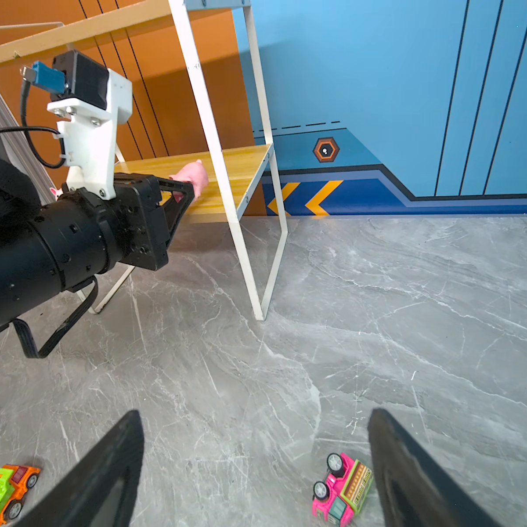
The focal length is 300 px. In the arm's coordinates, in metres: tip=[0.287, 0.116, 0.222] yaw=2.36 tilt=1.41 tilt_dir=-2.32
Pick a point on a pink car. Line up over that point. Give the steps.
Pink car: at (341, 490)
Spot straight below the gripper: below the image
Offset right in the image ≈ 0.033 m
Offset up in the image ≈ 0.037 m
Image right, in the arm's axes = (cos(yaw), sin(yaw)) = (cos(2.36), sin(2.36)) = (-0.710, 0.704)
Image up, in the arm's axes = (-sin(yaw), cos(yaw)) = (-0.704, -0.710)
Move = offset right × image right + offset up × image up = 0.033 × (-0.710, 0.704) + 0.037 × (-0.704, -0.710) = (-0.049, -0.003) m
Goal = tip + move = (0.287, 0.116) + (-0.049, -0.003) = (0.238, 0.113) m
Distance to move = √((-0.049)² + (-0.003)²) = 0.049 m
Lined up already (within 0.02 m)? 0.049 ≥ 0.02, so no
